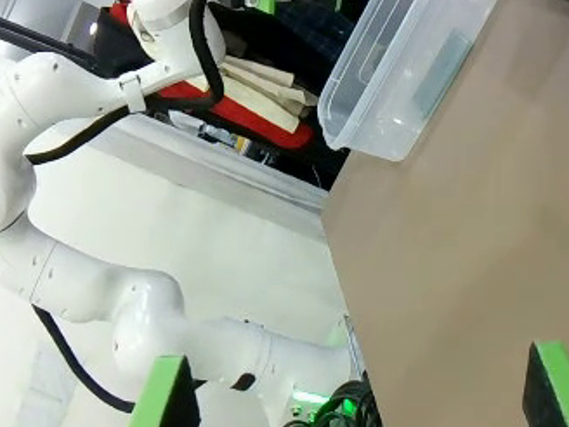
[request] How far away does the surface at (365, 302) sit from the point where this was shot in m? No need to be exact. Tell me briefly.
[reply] About 0.8 metres from the camera.
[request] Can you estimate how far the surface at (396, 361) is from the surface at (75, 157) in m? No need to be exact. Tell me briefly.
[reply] Best guess: 1.5 metres.
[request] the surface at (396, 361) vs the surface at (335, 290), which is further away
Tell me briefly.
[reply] The more distant is the surface at (335, 290).
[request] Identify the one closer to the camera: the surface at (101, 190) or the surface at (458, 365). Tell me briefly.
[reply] The surface at (458, 365), it seems.
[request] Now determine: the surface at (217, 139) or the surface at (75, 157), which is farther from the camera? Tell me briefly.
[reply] Probably the surface at (217, 139).
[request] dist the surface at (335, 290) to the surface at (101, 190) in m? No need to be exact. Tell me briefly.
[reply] 0.9 metres
